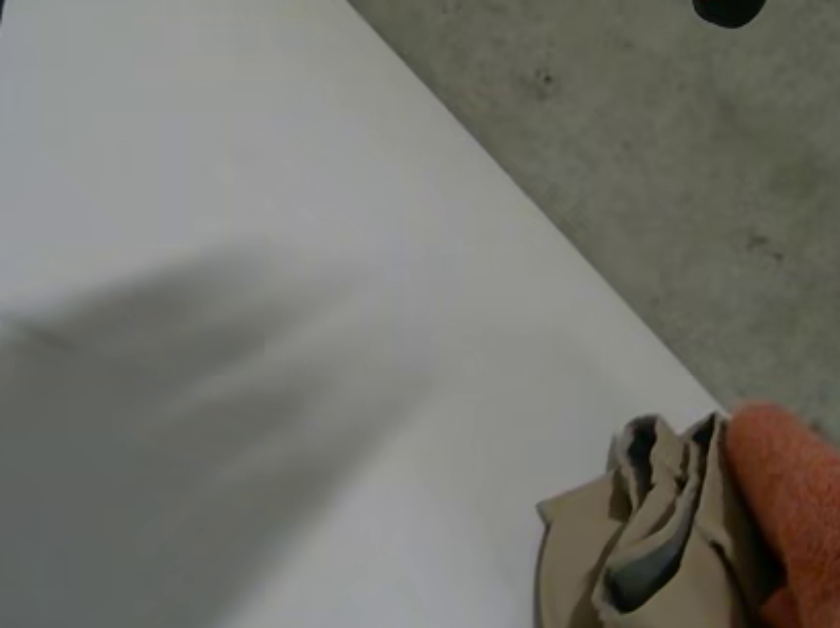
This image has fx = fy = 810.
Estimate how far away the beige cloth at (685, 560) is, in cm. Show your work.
True size ~ 7.7 cm
Endpoints: (541, 560), (769, 560)
Size in pixels = 769 - 541 = 228 px
Distance = focal length * true size / size in pixels = 810 * 7.7 / 228 = 27.4 cm
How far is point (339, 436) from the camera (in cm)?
27.0
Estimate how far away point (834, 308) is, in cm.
59.4
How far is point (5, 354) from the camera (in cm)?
20.1
